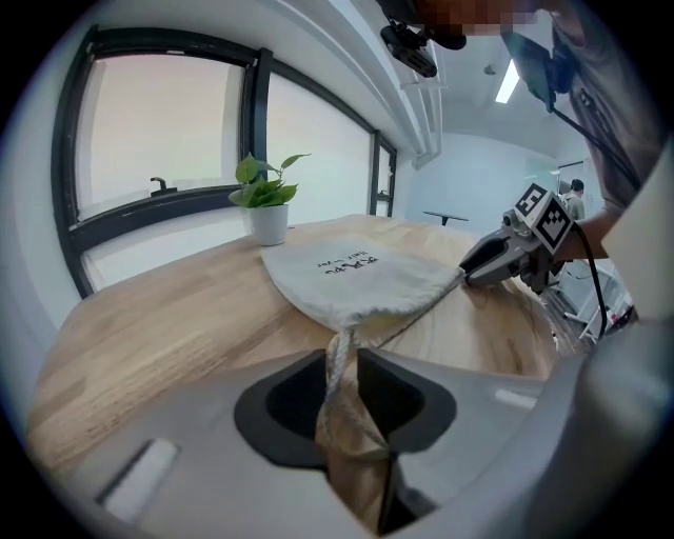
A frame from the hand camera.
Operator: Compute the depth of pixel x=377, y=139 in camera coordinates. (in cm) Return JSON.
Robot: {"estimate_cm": 159.8}
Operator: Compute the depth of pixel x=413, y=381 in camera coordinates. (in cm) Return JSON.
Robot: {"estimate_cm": 6.1}
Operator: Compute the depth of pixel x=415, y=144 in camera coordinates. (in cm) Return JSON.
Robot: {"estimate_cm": 213.8}
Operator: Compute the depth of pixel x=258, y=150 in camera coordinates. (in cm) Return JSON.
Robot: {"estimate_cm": 62.7}
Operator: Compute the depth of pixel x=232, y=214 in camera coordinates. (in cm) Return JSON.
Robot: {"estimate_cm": 70.1}
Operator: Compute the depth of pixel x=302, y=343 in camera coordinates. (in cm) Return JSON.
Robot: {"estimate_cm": 13.0}
